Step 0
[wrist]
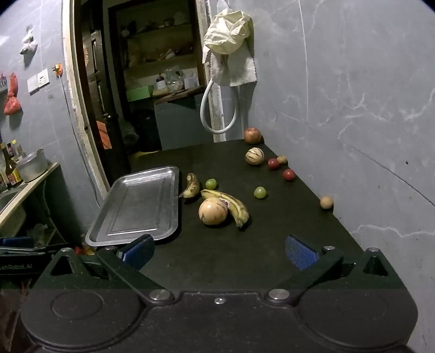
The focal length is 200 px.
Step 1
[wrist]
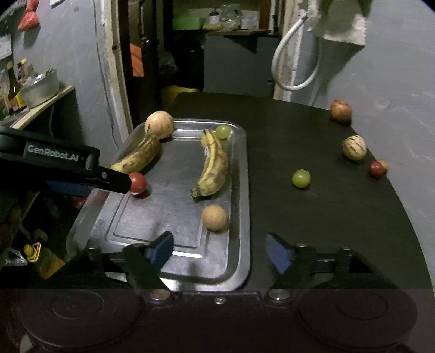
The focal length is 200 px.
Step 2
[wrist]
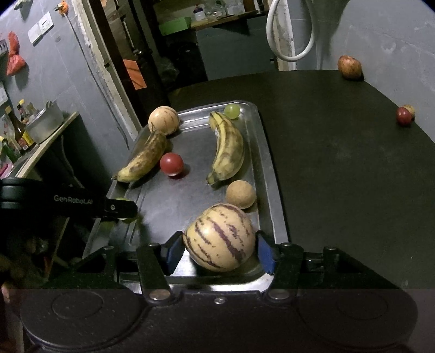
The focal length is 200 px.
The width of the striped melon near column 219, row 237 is 1.7 in.
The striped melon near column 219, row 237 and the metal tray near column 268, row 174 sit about 4.4 in from each other.
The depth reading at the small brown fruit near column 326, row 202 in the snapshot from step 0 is 14.5 in.
